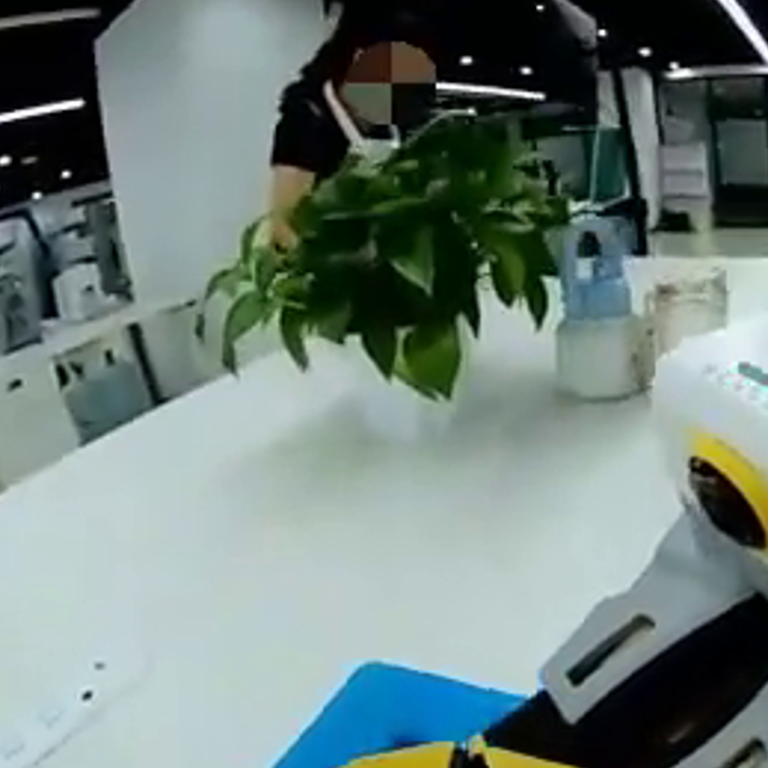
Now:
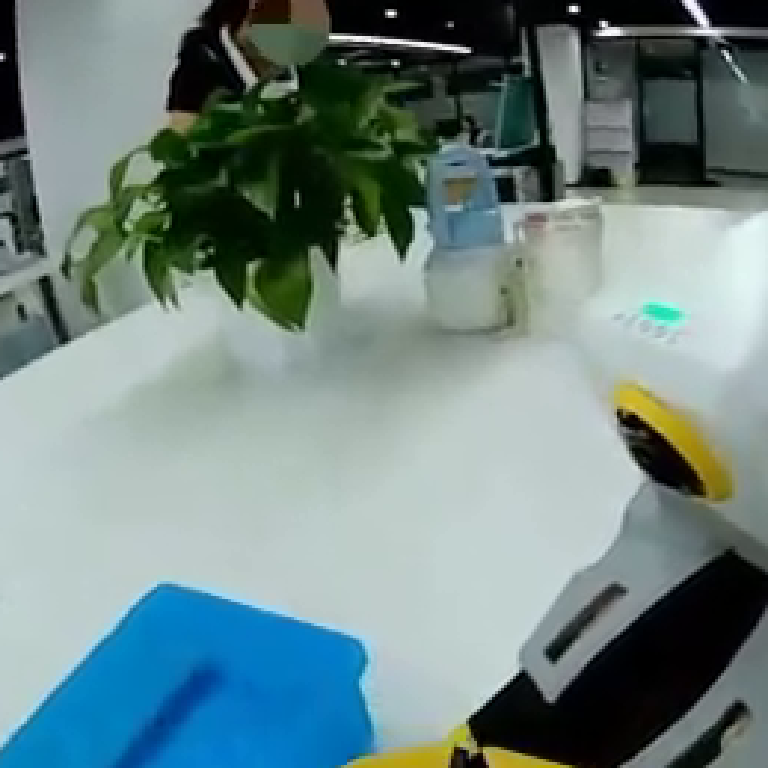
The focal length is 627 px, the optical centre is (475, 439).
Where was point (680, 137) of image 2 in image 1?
[754, 178]
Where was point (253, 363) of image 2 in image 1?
[386, 426]
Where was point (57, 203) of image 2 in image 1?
[144, 249]
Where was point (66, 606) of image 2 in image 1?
[235, 674]
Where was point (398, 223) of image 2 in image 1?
[535, 294]
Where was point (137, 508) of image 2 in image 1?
[295, 575]
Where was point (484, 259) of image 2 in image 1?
[616, 328]
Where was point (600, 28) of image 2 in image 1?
[671, 70]
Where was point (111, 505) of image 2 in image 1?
[265, 571]
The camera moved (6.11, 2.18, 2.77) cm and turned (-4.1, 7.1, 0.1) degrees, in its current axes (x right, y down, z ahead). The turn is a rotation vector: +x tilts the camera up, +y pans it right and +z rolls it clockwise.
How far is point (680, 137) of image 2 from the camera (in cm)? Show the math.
In image 1: (754, 178)
Lens distortion: too large to triangulate
Depth by eye ≈ 506.6 cm
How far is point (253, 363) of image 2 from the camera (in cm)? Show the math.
In image 1: (386, 426)
Lens distortion: too large to triangulate
Depth by eye ≈ 68.9 cm
